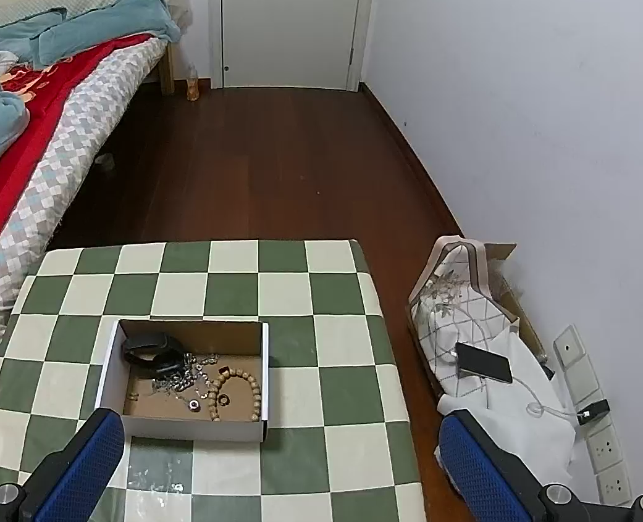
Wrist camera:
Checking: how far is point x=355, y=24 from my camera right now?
195.7 centimetres
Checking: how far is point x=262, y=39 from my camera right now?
195.3 centimetres
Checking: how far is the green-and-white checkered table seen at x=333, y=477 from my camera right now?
36.5 centimetres
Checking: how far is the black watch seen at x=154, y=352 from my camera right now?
40.7 centimetres
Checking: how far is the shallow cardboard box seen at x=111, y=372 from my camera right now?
35.0 centimetres
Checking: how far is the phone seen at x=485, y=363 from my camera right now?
77.2 centimetres
